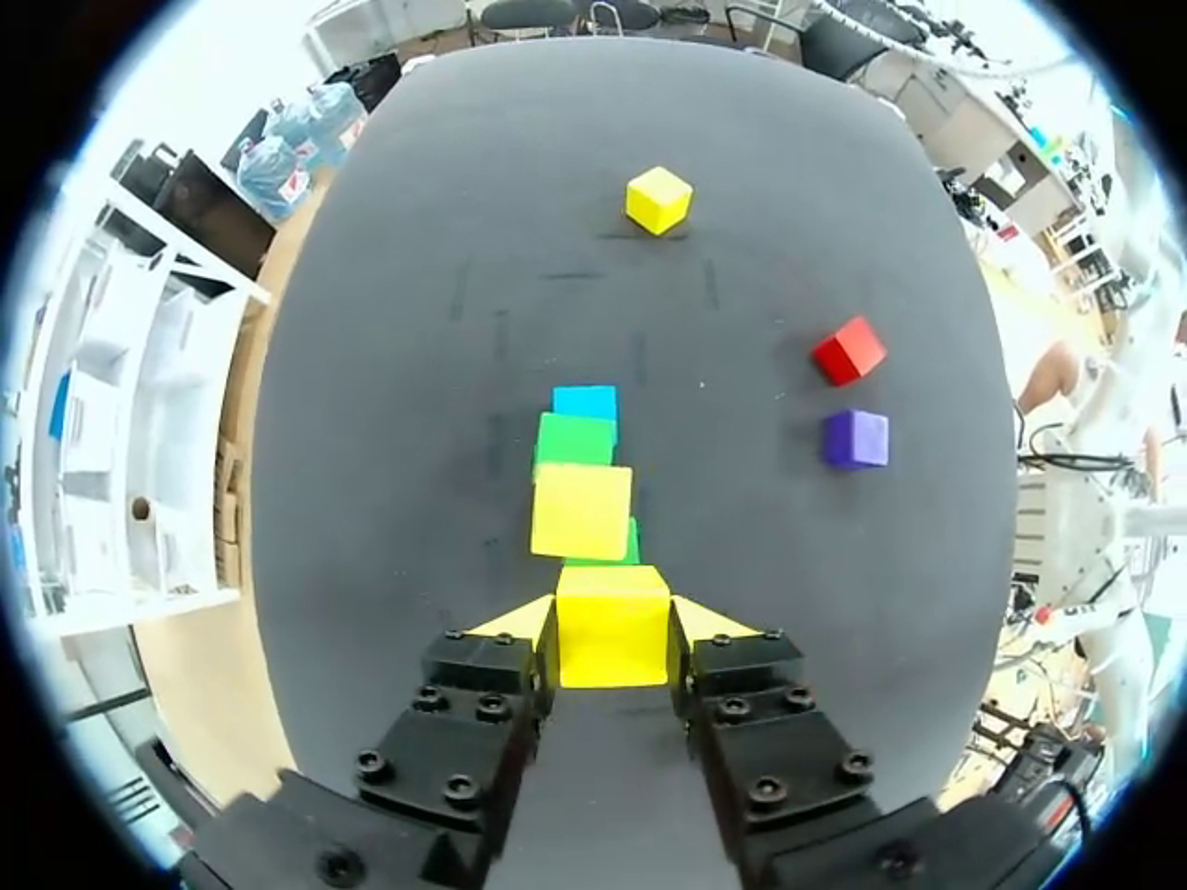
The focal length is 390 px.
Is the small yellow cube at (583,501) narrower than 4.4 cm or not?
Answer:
yes
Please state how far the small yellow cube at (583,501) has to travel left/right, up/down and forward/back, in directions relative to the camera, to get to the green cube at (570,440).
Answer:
0.7 cm left, then 2.1 cm up, then 3.1 cm forward
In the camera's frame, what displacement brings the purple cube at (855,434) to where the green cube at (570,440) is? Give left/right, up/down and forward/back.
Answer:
15.6 cm left, then 0.5 cm down, then 3.3 cm back
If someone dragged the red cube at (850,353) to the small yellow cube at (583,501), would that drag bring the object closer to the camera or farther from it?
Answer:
closer
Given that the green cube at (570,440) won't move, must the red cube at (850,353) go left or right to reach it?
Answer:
left
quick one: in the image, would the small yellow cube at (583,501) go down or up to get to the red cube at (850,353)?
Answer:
up
